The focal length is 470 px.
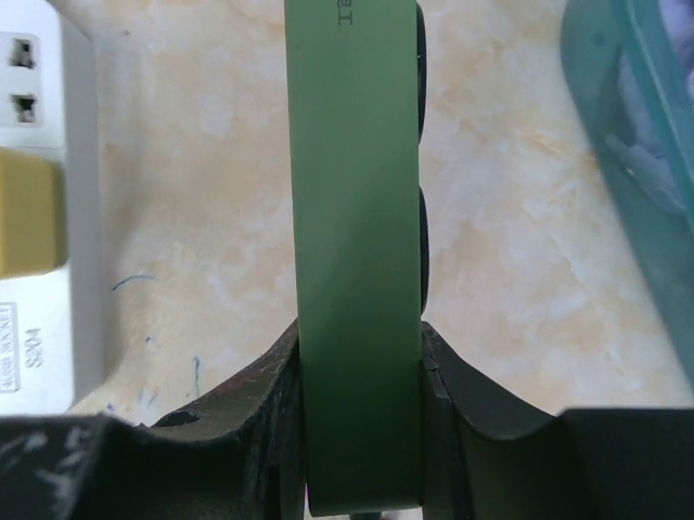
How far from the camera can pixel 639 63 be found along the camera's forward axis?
15.8 centimetres

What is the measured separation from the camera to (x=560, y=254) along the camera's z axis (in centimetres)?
24.6

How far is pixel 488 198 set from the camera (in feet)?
0.783

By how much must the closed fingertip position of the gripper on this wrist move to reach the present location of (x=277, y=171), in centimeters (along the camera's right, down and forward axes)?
(-3.9, -6.3, 7.5)

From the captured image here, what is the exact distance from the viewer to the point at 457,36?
232mm

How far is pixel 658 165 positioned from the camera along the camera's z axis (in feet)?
0.702

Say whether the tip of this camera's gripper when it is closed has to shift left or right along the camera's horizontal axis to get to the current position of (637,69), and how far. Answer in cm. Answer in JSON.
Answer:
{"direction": "right", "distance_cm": 9.7}

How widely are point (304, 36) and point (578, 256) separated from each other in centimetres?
20.6

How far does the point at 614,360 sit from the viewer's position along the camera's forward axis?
255 mm

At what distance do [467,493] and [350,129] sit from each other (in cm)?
7.4

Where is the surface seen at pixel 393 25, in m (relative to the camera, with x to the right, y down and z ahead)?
(0.010, -0.050, 0.100)

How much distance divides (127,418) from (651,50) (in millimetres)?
262

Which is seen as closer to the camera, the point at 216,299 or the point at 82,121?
the point at 82,121

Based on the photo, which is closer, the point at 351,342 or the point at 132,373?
the point at 351,342

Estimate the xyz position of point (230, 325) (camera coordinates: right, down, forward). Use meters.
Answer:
(-0.054, 0.031, 0.224)

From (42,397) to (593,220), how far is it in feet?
0.885

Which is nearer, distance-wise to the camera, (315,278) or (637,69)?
(315,278)

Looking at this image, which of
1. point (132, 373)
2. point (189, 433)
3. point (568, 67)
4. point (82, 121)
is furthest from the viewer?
point (568, 67)

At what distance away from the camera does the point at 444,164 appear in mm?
234

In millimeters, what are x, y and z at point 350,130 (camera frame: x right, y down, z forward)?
(1, -28, 103)

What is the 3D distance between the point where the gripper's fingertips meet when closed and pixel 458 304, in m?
0.104

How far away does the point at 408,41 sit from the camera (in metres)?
0.101

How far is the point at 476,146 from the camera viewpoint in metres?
0.236

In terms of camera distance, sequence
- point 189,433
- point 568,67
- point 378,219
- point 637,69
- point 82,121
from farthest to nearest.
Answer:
point 568,67 → point 82,121 → point 637,69 → point 378,219 → point 189,433

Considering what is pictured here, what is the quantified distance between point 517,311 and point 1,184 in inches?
8.75

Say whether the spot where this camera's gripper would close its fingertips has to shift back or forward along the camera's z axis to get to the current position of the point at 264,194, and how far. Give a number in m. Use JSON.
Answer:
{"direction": "forward", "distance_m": 0.074}

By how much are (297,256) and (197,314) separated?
133mm
